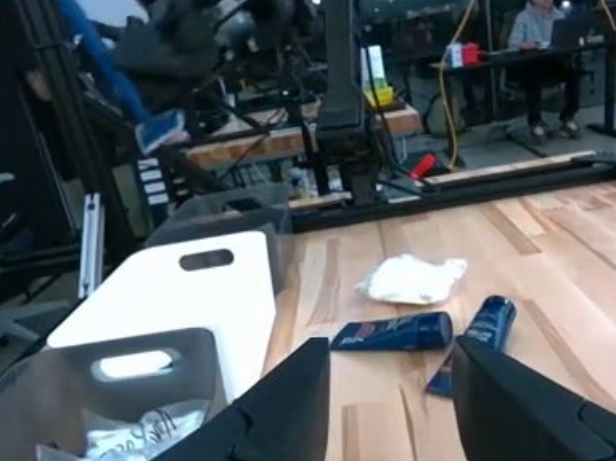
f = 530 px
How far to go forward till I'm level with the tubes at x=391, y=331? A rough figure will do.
295 millimetres
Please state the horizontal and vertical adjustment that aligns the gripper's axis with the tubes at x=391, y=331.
20 millimetres to the right, then 136 millimetres down
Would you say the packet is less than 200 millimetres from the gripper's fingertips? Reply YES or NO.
NO
